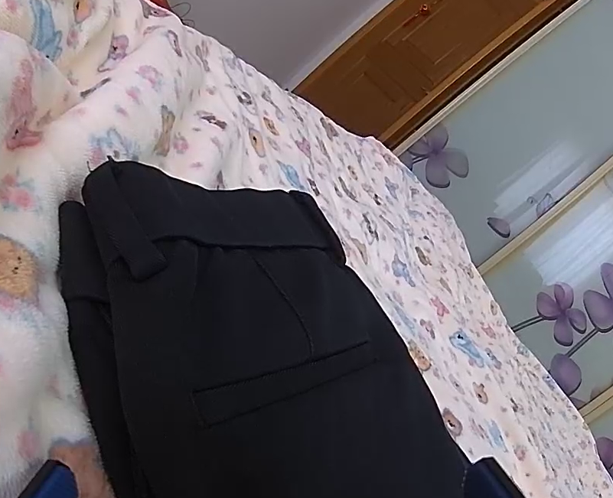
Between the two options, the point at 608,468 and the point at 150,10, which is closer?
the point at 150,10

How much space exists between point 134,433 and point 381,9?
11.286ft

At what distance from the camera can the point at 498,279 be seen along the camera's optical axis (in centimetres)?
207.1

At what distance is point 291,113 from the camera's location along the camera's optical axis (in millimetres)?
514

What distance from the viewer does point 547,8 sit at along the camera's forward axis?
1.97 meters

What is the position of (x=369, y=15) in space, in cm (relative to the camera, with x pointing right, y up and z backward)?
(46.2, 168.7, -305.2)

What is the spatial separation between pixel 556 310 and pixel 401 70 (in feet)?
5.83

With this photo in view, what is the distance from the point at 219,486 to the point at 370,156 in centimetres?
65.4

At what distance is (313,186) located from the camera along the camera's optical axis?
43.5 centimetres

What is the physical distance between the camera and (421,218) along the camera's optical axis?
77.8cm

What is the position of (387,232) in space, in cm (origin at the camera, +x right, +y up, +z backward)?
(9.3, 2.0, -53.8)

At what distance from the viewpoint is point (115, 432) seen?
109 mm

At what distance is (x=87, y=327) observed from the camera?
127 millimetres

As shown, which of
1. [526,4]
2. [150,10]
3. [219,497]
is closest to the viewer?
[219,497]

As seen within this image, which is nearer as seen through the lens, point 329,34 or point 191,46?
point 191,46

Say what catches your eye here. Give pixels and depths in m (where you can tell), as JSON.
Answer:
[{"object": "bed", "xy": [426, 262]}, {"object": "wooden door", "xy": [426, 40], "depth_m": 2.817}, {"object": "dark folded pants", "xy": [273, 401], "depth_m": 0.142}]

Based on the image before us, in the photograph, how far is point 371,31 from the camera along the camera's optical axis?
301.3cm

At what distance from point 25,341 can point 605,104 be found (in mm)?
2465
